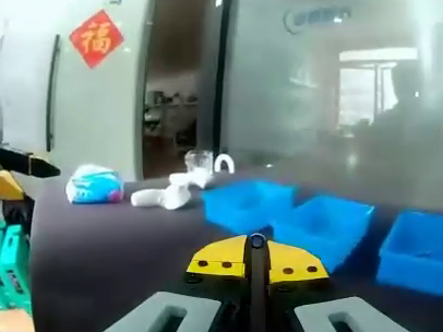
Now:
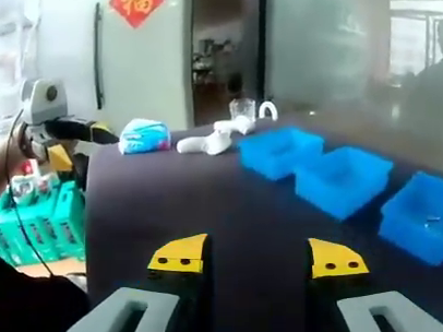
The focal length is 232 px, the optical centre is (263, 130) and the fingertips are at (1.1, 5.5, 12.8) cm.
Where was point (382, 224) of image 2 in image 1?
[380, 266]
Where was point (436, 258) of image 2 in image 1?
[442, 288]
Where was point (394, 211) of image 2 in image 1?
[390, 251]
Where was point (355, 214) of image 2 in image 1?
[344, 261]
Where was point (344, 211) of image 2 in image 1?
[337, 259]
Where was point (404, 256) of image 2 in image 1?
[409, 292]
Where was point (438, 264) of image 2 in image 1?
out of view
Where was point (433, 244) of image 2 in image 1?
[436, 274]
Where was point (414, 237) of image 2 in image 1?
[414, 272]
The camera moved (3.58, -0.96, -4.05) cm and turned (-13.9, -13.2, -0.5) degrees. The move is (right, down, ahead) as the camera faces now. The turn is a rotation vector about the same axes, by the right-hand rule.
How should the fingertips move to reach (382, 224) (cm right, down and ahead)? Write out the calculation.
Same point in image 1: (380, 266)
Lens distortion: too large to triangulate
Depth by eye ≈ 26.7 cm
Right of the camera ≈ 16.2 cm
Down from the camera ≈ 12.7 cm
From the fingertips = (right, down, depth) − fingertips = (16.2, 12.7, 26.7) − (1.1, 5.5, 12.8) = (15.1, 7.2, 13.9) cm
If I closed now, would that point be between the fingertips? no
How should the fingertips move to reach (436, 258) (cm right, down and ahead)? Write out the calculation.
Same point in image 1: (442, 288)
Lens distortion: too large to triangulate
Depth by eye ≈ 19.1 cm
Right of the camera ≈ 21.3 cm
Down from the camera ≈ 15.6 cm
From the fingertips = (right, down, depth) − fingertips = (21.3, 15.6, 19.1) − (1.1, 5.5, 12.8) = (20.2, 10.1, 6.3) cm
If I closed now, would that point be between the fingertips? no
